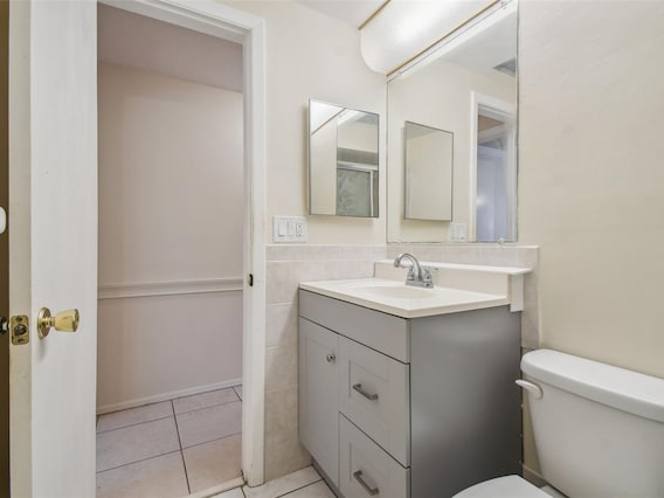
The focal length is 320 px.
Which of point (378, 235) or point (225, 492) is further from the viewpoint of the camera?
point (378, 235)

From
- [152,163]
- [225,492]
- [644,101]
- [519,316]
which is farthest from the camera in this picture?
[152,163]

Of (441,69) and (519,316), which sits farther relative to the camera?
(441,69)

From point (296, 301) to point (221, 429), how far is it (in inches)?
39.7

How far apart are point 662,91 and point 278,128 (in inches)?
53.0

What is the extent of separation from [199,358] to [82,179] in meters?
1.76

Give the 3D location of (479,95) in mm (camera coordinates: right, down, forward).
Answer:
(636, -659, 1374)

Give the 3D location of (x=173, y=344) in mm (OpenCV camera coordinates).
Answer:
(-1112, 670, 2293)

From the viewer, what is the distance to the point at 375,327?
3.39 ft

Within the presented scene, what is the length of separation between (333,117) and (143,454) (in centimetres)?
200

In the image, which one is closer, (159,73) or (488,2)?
(488,2)

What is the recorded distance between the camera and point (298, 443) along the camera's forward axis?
156 cm

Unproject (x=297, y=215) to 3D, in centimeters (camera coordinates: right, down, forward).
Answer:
(-17, -16, 159)

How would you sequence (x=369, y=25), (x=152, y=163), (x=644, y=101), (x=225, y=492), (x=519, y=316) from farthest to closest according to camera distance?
(x=152, y=163)
(x=369, y=25)
(x=225, y=492)
(x=519, y=316)
(x=644, y=101)

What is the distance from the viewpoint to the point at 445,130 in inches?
61.5

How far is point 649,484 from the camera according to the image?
29.1 inches

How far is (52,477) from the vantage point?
69 cm

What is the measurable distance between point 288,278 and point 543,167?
1.13 meters

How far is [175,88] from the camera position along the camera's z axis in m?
2.30

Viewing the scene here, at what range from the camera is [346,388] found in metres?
1.19

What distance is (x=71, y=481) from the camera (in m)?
0.82

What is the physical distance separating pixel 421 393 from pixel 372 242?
1.00 metres

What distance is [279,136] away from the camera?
1.54m
